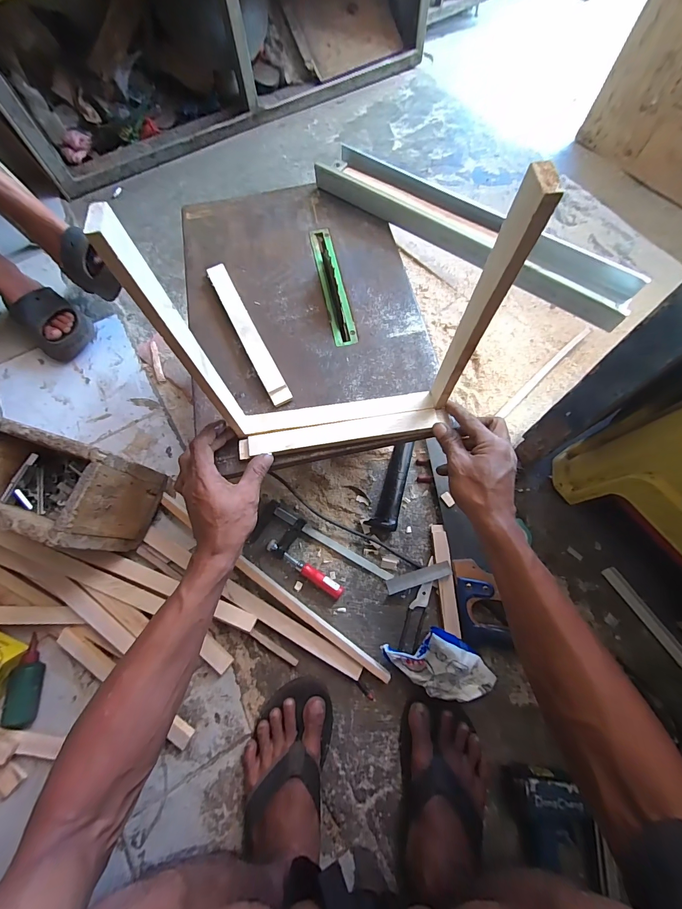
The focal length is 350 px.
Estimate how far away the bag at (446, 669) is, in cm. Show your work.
Edge pixels: (382, 647), (496, 680)
Actual span ≈ 18.2 cm
Span in the image = √((496 − 382)² + (680 − 647)²) = 119 px
Depth = focal length × actual span ÷ span in the image = 350 × 18.2 ÷ 119 = 53.5 cm
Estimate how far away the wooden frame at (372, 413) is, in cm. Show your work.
Edge pixels: (87, 237), (562, 192)
Actual span ≈ 43.3 cm
Span in the image = √((562 − 87)² + (237 − 192)²) = 477 px
Depth = focal length × actual span ÷ span in the image = 350 × 43.3 ÷ 477 = 31.8 cm
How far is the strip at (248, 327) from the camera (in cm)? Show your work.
Edge pixels: (212, 266), (285, 404)
Actual span ≈ 22.1 cm
Span in the image = √((285 − 212)² + (404 − 266)²) = 156 px
Depth = focal length × actual span ÷ span in the image = 350 × 22.1 ÷ 156 = 49.6 cm
